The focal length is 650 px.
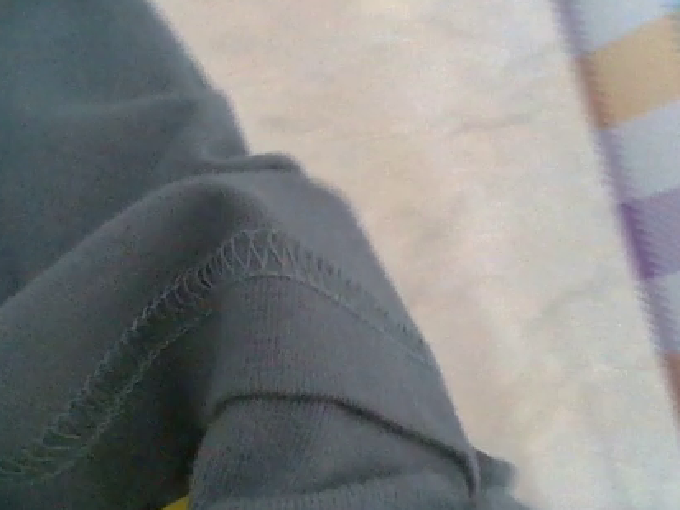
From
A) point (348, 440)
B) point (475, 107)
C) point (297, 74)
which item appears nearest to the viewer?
point (348, 440)

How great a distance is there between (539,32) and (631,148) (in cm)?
17.7

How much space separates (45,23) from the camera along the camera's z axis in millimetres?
140

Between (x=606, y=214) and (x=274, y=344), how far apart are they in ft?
2.174

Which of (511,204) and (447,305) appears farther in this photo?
(511,204)

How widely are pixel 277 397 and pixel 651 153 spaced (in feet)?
2.483

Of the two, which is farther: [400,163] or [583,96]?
[583,96]

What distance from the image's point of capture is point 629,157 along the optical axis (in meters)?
0.751

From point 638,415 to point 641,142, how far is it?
29.9cm

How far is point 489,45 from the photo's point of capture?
610 millimetres

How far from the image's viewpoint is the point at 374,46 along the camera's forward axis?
0.504 m

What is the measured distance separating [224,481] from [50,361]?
0.101ft

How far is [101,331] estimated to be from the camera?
8.3 cm

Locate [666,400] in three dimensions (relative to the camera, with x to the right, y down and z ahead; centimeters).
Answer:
(31.9, 14.4, 66.5)

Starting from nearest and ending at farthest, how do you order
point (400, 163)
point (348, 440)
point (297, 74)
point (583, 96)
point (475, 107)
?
1. point (348, 440)
2. point (297, 74)
3. point (400, 163)
4. point (475, 107)
5. point (583, 96)

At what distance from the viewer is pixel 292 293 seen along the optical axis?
75mm

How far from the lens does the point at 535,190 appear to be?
0.602 meters

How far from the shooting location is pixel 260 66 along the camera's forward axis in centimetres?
42.4

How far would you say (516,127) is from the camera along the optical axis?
1.987 ft

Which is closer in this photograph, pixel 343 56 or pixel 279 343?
pixel 279 343

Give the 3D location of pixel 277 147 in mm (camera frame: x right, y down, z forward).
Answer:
(-41, -69, 416)

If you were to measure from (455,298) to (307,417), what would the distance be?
0.436m

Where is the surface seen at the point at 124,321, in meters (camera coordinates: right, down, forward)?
(-0.029, 0.009, 0.083)
